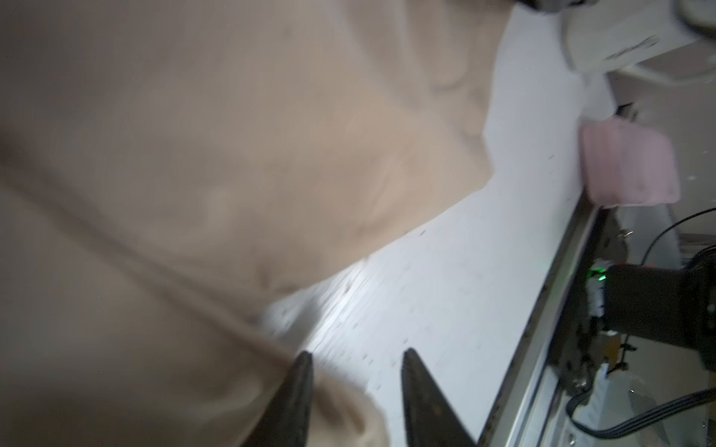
According to the wrist camera, the beige cloth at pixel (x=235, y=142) sits relative to the claw's center line at 2.6 inches up.
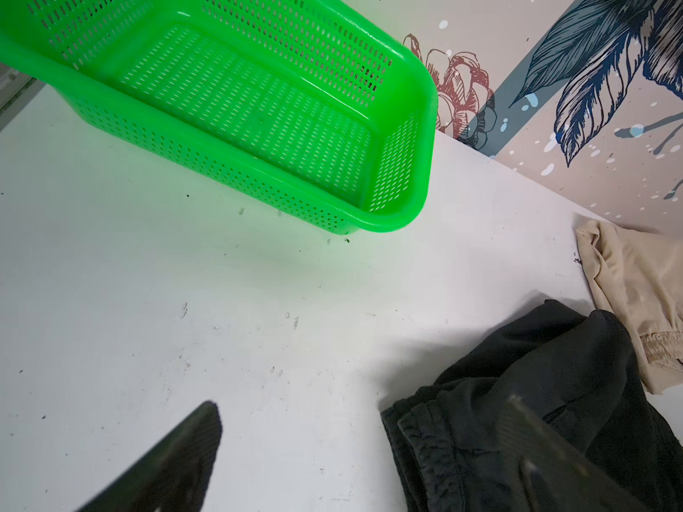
According to the wrist camera, the green plastic basket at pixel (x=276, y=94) sits relative to the claw's center line at 3.5 inches up.
